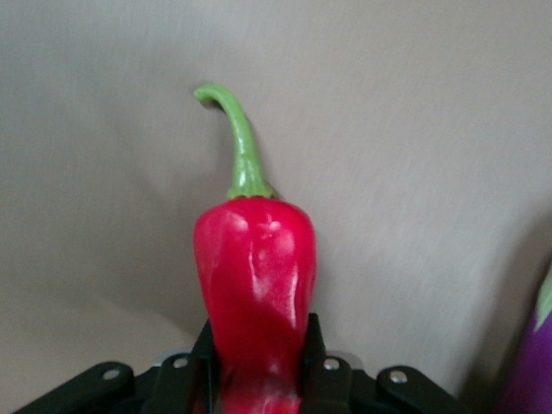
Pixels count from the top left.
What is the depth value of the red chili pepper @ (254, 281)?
I'd estimate 12cm.
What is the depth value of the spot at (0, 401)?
I'd estimate 16cm.
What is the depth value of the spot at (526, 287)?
I'd estimate 16cm.
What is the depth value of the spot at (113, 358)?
I'd estimate 16cm.
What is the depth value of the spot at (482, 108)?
I'd estimate 15cm.
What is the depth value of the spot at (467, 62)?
I'd estimate 15cm.
